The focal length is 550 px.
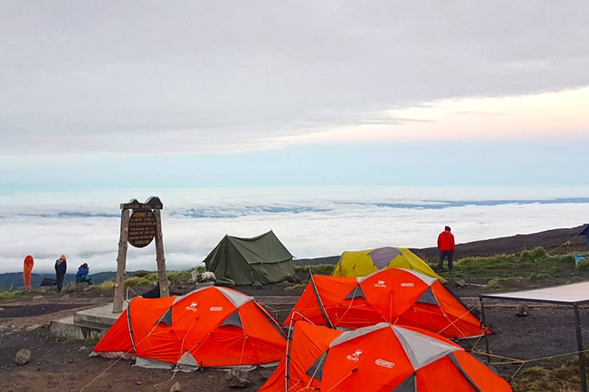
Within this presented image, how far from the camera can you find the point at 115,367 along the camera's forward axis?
1136 centimetres

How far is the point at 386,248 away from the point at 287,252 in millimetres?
7343

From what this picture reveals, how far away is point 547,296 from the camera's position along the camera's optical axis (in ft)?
29.3

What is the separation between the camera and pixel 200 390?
31.9 ft

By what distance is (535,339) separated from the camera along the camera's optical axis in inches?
469

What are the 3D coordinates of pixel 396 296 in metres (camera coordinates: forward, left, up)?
(12.75, -2.38, -2.36)

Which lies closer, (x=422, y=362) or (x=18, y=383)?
(x=422, y=362)

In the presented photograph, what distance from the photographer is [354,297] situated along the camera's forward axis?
13.1 meters

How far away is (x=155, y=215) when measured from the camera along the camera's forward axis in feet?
50.2

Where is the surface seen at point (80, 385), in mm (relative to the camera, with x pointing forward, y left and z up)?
(10411, 4007, -3552)

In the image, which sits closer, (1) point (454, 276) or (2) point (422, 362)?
(2) point (422, 362)

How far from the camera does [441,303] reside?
12490 mm

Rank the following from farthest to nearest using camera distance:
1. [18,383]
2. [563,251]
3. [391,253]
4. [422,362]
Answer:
[563,251], [391,253], [18,383], [422,362]

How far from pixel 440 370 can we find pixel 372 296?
5.82 m

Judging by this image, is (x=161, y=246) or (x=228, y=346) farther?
(x=161, y=246)

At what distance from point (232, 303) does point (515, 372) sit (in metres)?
5.57

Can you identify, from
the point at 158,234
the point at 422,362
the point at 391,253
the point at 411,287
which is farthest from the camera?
the point at 391,253

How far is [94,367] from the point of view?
11.5 metres

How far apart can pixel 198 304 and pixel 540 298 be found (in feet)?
21.7

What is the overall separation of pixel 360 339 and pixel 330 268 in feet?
64.3

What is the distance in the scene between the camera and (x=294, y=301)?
1844cm

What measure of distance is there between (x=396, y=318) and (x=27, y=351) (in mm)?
8294

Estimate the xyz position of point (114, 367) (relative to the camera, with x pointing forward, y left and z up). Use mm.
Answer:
(11364, 3691, -3530)
